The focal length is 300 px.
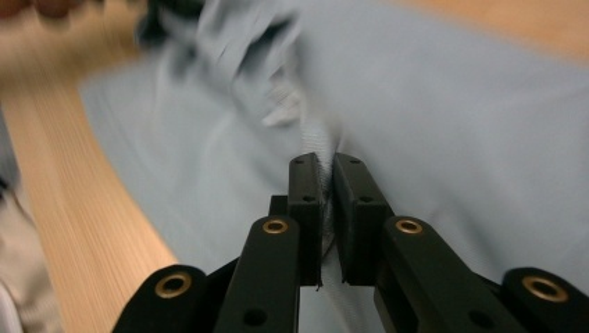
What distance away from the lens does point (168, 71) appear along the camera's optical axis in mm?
246

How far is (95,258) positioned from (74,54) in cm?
23.0

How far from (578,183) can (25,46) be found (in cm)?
48.2

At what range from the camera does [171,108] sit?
22.9 cm

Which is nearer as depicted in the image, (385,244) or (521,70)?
(385,244)

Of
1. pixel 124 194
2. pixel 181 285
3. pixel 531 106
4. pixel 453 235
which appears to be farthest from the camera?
pixel 124 194

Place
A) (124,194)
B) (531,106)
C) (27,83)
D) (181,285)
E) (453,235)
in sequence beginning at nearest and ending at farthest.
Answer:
(181,285), (453,235), (531,106), (124,194), (27,83)

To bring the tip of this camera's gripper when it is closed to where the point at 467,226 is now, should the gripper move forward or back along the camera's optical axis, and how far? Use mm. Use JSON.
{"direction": "forward", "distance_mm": 28}

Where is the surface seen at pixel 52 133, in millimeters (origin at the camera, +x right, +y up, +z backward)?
(-197, 27, -244)

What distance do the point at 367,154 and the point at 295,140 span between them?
44 mm

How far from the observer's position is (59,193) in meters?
0.210

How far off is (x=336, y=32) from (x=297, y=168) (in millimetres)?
169

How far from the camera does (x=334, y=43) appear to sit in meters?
0.229

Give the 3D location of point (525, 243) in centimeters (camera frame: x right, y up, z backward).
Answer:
(9.9, -3.3, -12.7)

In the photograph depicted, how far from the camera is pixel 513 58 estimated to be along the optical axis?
192 millimetres

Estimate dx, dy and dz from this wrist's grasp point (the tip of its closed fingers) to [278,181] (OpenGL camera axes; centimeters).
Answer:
(-1.8, 0.0, -6.3)

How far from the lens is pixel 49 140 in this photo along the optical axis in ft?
0.789

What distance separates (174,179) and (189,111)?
0.054 metres

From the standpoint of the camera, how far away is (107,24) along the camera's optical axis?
31.9 cm

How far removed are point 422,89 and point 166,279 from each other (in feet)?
0.626

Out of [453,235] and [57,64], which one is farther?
[57,64]

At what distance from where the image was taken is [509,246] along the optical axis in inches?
5.10

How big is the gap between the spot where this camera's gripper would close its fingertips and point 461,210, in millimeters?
81

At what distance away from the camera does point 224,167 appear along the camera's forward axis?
192 mm

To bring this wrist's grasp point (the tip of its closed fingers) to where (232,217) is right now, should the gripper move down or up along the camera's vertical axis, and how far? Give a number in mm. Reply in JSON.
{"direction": "down", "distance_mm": 21}

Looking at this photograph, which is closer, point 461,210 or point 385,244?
point 385,244

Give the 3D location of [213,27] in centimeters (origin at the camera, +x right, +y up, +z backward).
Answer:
(-6.4, 11.2, -24.0)
